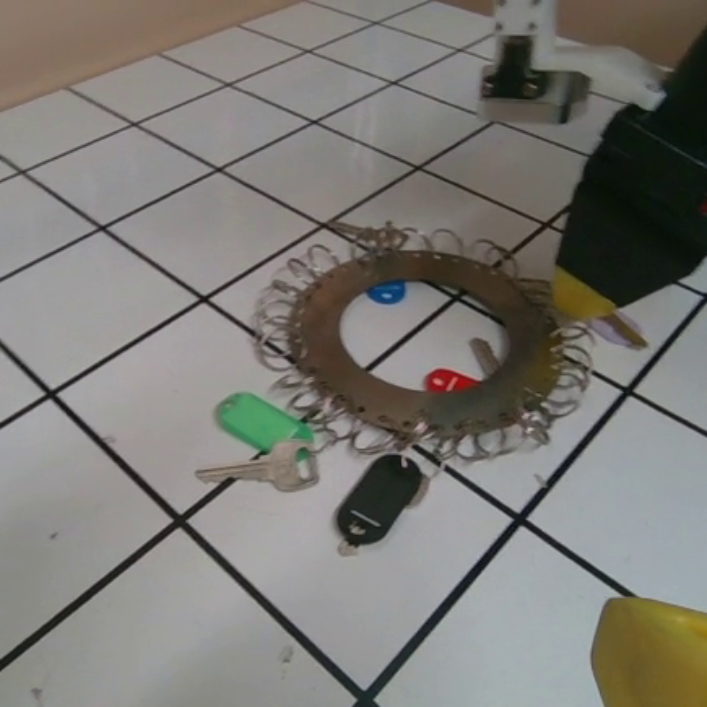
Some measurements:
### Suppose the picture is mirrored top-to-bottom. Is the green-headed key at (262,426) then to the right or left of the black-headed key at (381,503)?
left

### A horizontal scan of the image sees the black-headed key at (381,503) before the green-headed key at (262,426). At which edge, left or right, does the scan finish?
left

